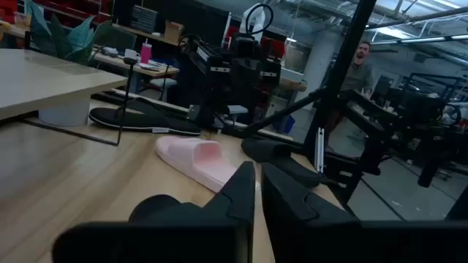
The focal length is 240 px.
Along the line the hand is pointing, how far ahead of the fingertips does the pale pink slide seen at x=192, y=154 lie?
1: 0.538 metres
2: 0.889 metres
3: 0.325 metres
3
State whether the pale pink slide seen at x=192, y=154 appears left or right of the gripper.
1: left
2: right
1
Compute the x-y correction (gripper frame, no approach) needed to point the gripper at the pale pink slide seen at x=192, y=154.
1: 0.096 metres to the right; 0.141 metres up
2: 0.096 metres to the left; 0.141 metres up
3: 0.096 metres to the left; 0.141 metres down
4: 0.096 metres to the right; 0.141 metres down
3
